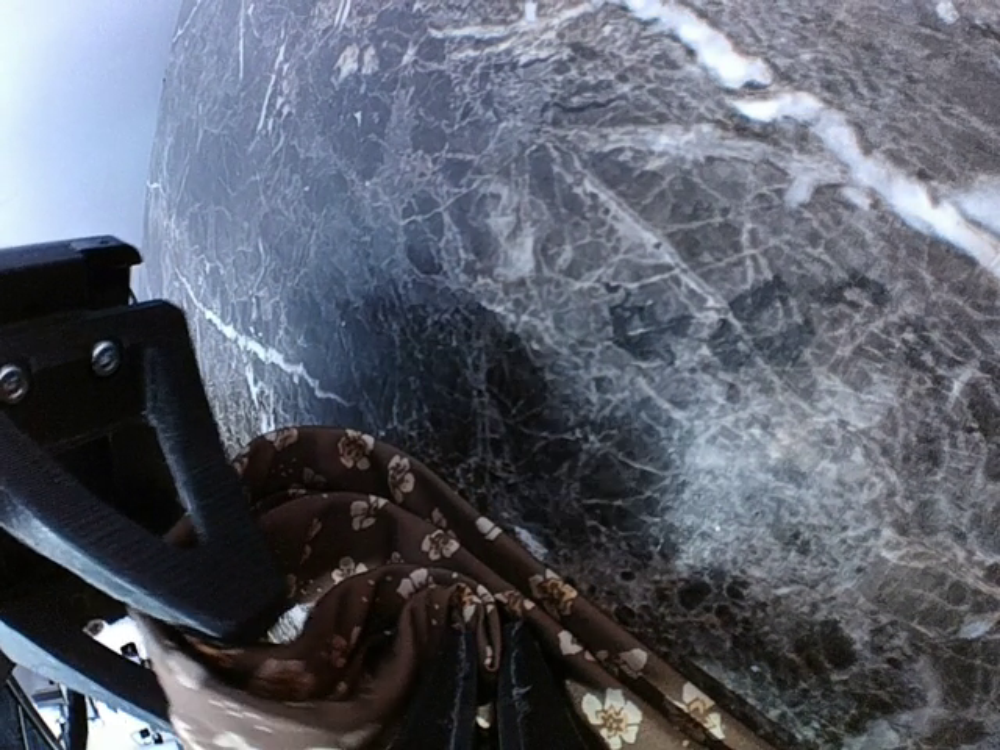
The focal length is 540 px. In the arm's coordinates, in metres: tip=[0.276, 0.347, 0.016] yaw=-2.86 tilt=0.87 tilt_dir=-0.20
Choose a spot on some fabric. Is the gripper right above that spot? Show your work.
Fabric: at (422, 610)
Going straight down, the gripper lands at: (487, 647)
Offset right in the image ≈ -0.001 m
Offset up in the image ≈ 0.013 m
Image right, in the arm's axes = (cos(yaw), sin(yaw)) = (cos(-2.86), sin(-2.86)) = (-0.961, -0.278)
Image up, in the arm's axes = (-sin(yaw), cos(yaw)) = (0.278, -0.961)
Move = offset right × image right + offset up × image up = -0.001 × (-0.961, -0.278) + 0.013 × (0.278, -0.961) = (0.005, -0.012) m
Goal = tip + move = (0.276, 0.347) + (0.005, -0.012) = (0.281, 0.335) m
Length of the move = √(0.005² + (-0.012)²) = 0.013 m
Lined up (within 0.02 m)? 0.013 < 0.02, so yes
